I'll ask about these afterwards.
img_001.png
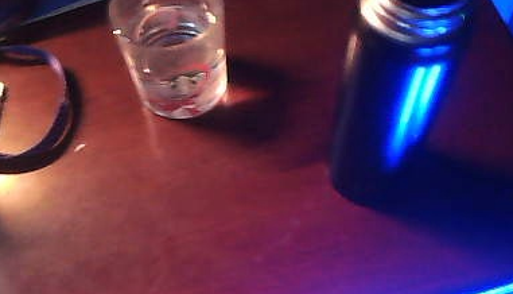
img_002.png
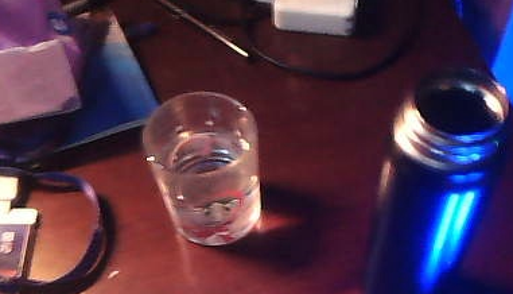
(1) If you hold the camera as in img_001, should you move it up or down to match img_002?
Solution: up
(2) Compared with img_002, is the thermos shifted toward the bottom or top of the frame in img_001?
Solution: top
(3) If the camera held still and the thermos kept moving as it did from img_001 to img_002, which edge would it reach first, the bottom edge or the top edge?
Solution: the bottom edge
